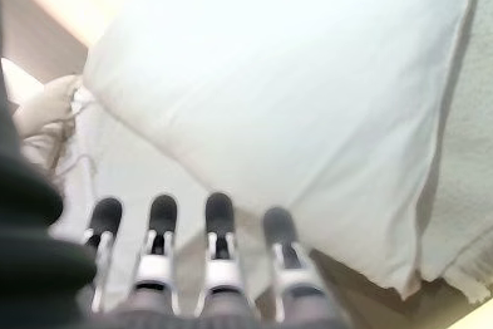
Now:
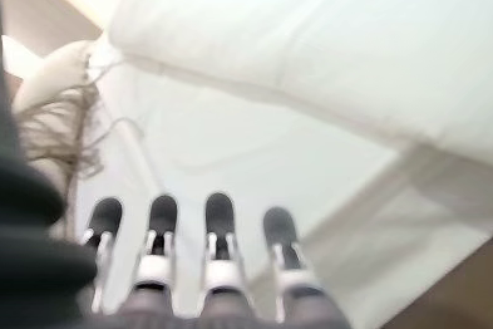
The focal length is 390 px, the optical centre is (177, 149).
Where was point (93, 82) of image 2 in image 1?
[73, 116]
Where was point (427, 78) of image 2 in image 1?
[236, 163]
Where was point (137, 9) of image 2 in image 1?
[99, 68]
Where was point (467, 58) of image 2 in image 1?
[255, 153]
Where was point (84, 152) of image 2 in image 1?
[54, 180]
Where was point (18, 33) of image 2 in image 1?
[20, 57]
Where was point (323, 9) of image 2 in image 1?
[195, 103]
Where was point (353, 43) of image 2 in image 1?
[206, 131]
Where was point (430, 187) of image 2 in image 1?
[256, 233]
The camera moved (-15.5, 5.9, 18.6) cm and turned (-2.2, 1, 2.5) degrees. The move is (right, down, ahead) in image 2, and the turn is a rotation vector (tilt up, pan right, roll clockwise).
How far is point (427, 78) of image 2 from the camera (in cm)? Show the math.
In image 1: (236, 163)
Lens distortion: too large to triangulate
Estimated depth: about 37.1 cm
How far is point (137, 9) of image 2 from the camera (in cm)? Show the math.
In image 1: (99, 68)
Lens distortion: small
With the camera's turn undone = (99, 68) rotated by (2.2, -1, -2.5) degrees = (87, 56)
Shift in x = 87 - 137 = -50 px
Pixels from centre = 87 - 177 = -90 px
Depth = (focal length * move right - pixels from centre * move ahead) / shift = (390 * (-15.5) - (-90) * 18.6) / (-50) = (-6045 - (-1674)) / (-50) = -4371 / (-50) = 87.4 cm
